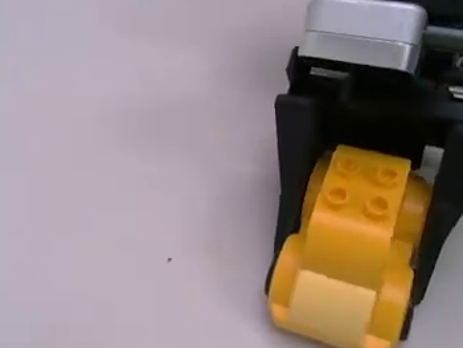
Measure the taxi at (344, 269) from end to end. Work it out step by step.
True size ≈ 8.4 cm
Edges: (328, 345), (371, 152)
Apparent size = sqrt((371 - 328)^2 + (345 - 152)^2) = 198 px
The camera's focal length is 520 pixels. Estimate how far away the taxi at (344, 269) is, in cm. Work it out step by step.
Distance = focal length * true size / apparent size = 520 * 8.4 / 198 = 22.1 cm
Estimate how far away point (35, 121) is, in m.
0.34
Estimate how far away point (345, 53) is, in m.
0.18
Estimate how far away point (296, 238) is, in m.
0.23
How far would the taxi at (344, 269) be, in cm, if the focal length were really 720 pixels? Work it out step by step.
Distance = focal length * true size / apparent size = 720 * 8.4 / 198 = 30.5 cm
